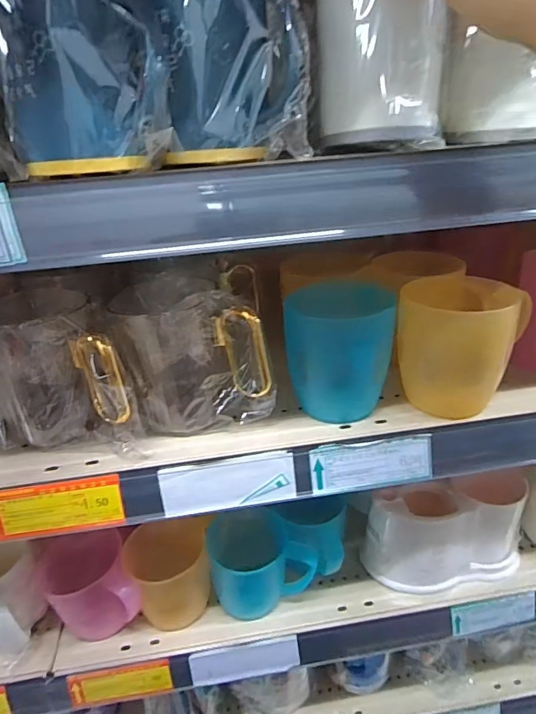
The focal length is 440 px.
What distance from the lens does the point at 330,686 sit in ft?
2.18

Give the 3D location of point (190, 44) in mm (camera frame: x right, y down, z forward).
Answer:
(-45, -179, 254)

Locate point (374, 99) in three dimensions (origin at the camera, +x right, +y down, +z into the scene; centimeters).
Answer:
(6.4, -15.4, 26.6)

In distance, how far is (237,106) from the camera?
266mm

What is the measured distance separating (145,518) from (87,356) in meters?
0.13

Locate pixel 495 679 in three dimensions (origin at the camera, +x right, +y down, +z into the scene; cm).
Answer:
(33.5, 47.6, 65.4)

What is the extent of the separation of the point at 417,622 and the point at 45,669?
1.310ft

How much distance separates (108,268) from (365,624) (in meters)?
0.47

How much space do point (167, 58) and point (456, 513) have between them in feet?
1.55

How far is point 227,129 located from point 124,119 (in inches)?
2.33

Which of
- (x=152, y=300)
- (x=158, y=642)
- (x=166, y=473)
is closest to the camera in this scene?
(x=166, y=473)

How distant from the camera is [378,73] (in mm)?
259

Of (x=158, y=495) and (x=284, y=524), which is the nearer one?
(x=158, y=495)

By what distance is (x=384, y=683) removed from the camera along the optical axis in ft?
2.13

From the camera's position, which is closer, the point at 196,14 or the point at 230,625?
the point at 196,14

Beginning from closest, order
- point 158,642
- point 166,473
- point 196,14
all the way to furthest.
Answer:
point 196,14
point 166,473
point 158,642

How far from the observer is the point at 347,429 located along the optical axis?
1.164ft

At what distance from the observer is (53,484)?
327mm

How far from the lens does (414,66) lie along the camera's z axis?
0.26 m

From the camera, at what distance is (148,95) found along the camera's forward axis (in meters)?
0.24

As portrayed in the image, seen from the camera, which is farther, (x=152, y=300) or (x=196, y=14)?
(x=152, y=300)

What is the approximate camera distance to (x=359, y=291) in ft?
1.19

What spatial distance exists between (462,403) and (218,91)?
0.929 feet
